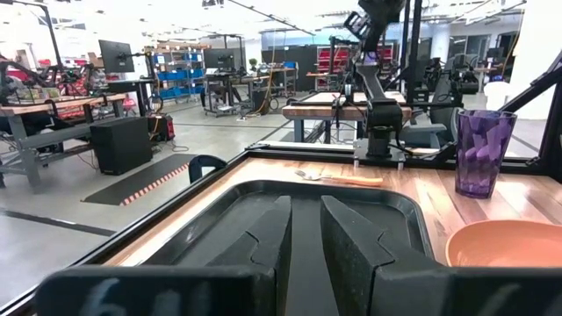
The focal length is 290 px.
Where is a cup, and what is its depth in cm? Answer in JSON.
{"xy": [485, 125], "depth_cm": 50.4}
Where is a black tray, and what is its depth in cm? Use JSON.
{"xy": [389, 209], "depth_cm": 51.4}
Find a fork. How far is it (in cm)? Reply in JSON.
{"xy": [360, 180], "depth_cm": 64.0}
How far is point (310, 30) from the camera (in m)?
5.482
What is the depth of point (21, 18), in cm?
385.2
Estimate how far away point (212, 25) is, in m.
5.616
